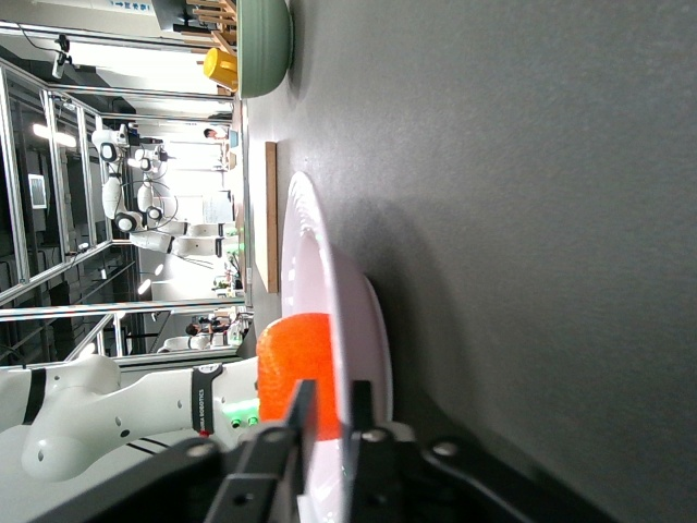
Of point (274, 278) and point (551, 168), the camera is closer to point (551, 168).
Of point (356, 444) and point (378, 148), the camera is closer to point (356, 444).
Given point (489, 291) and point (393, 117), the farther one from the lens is point (393, 117).
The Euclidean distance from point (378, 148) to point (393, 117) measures one inch.
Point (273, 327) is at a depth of nine inches.
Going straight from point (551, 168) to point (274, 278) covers twenty-four inches.
